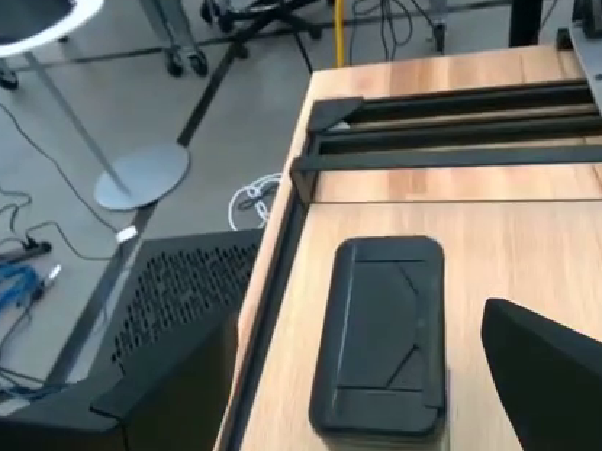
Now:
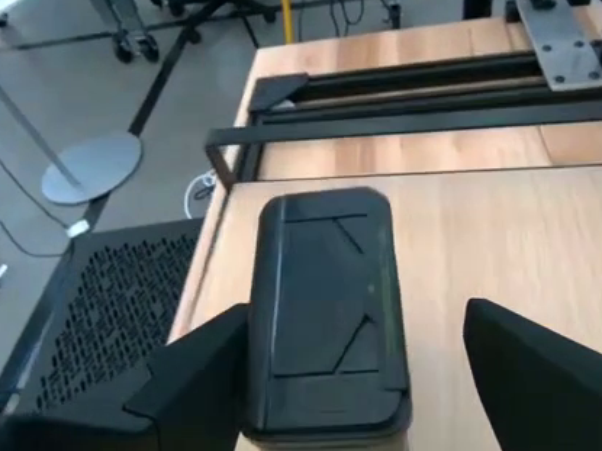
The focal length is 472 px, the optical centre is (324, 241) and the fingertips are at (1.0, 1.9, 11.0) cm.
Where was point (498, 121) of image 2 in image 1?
[550, 157]
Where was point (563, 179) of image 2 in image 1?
out of view
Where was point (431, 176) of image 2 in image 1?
[484, 204]
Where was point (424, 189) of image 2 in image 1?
[477, 216]
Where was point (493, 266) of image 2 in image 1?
[547, 290]
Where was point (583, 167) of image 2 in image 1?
out of view
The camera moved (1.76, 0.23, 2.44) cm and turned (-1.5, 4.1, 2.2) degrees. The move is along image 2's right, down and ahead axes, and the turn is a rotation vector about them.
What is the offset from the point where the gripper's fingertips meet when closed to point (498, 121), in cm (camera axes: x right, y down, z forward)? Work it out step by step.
Same point in image 1: (550, 157)
Lens distortion: small
With the camera's turn undone = (550, 157) rotated by (1.5, -4.1, -2.2) degrees = (507, 139)
Parallax in y = 139 − 121 = 18 px
Pixels from centre = 139 − 241 = -102 px
Depth = (focal length × move down − pixels from centre × move ahead) / parallax = (472 × 0.23 − (-102) × 2.44) / 18 = (108.56 − (-248.88)) / 18 = 357.44 / 18 = 19.9 cm
Right of the camera = (x − centre x) × depth / focal length = (498 − 324) × 19.9 / 472 = 7.3 cm
Down from the camera = (y − centre y) × depth / focal length = (121 − 241) × 19.9 / 472 = -5.1 cm
Offset = (right, down, depth) − fingertips = (7.3, -5.1, 19.9) − (1.0, 1.9, 11.0) = (6.3, -7.0, 8.9) cm
Between the fingers? no
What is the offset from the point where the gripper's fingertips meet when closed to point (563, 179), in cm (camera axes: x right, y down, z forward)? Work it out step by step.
Same point in image 1: out of view, so can't triangulate
Estimated depth ≈ 20.5 cm
Right of the camera = (x − centre x) × depth / focal length = (563 − 324) × 20.5 / 472 = 10.4 cm
Down from the camera = (y − centre y) × depth / focal length = (179 − 241) × 20.5 / 472 = -2.7 cm
Offset = (right, down, depth) − fingertips = (10.4, -2.7, 20.5) − (1.0, 1.9, 11.0) = (9.4, -4.6, 9.5) cm
Between the fingers? no
